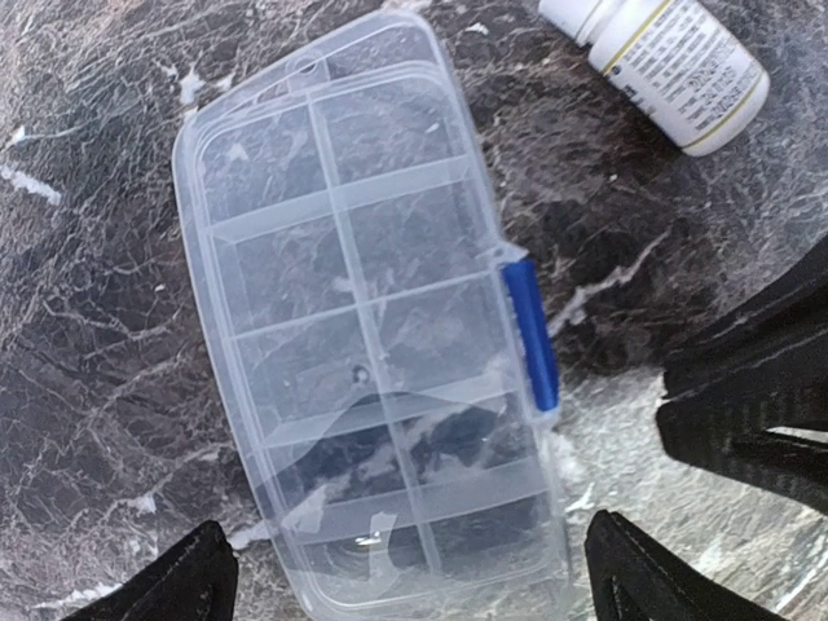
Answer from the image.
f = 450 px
- How would the fingertips need to move, in millimetres along the camera axes x right, y down, z forward, to reach the white pill bottle? Give x, y, z.
= (57, -114, -15)
- Relative to the point where the closed fingertips meet, find the position of the blue latch along the camera axes x right, y down, z forward. Give the answer in millimetres.
= (16, -60, -24)
